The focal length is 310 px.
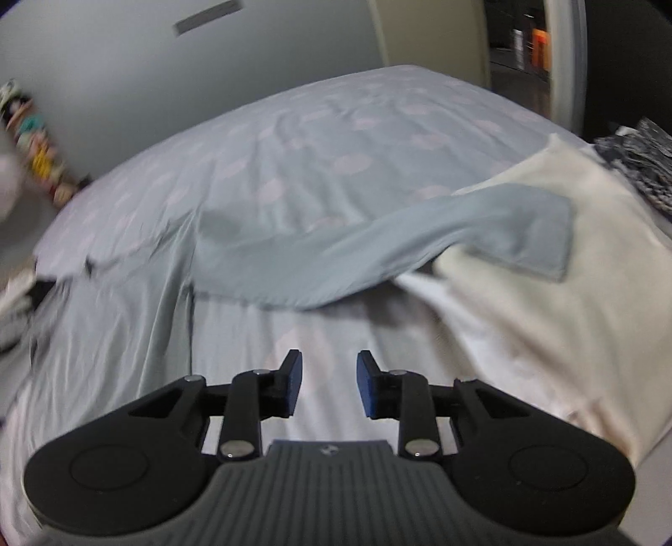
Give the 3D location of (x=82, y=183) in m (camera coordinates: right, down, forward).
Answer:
(-1.867, -0.760, 1.739)

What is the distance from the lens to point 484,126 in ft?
1.79

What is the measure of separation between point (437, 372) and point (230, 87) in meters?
1.96

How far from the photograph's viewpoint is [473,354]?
197 millimetres

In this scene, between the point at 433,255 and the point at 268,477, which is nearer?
the point at 268,477

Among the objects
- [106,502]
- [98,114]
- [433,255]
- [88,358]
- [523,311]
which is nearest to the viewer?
[106,502]

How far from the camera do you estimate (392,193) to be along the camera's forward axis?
0.44 m

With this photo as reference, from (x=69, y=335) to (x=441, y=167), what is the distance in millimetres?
707

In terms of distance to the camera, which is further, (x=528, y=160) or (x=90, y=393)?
(x=90, y=393)

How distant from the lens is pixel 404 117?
0.63 m

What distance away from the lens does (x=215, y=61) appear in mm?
1443

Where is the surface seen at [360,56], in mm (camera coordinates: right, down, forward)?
(182, -1385, 1550)

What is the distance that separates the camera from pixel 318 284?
354mm

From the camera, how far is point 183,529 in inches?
1.31

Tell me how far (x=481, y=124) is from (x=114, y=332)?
0.78m

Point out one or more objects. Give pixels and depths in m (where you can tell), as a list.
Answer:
- dark floral folded garment (643, 164)
- folded cream garment (546, 328): 0.146 m
- spotted bedsheet (336, 147): 0.583 m

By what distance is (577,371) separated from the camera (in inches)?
5.00

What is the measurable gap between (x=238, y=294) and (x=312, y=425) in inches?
7.56
